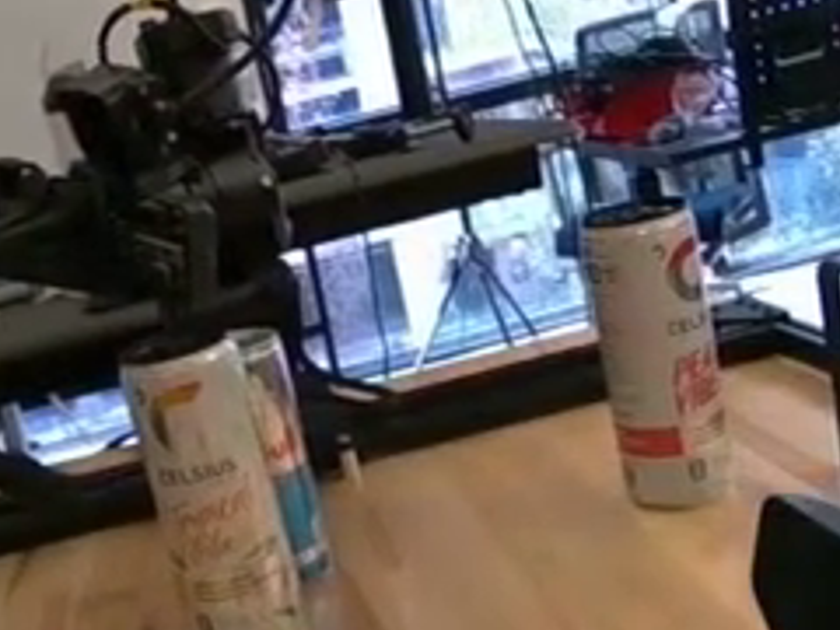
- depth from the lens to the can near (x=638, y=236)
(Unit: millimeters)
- Somewhere near 562 mm.
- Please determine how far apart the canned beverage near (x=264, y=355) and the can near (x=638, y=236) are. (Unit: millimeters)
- Somewhere around 196 mm.
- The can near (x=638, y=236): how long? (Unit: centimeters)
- Roughly 16.0 cm.
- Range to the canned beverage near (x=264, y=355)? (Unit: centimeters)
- The depth is 58.4 cm.
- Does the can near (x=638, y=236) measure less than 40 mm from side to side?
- Nope
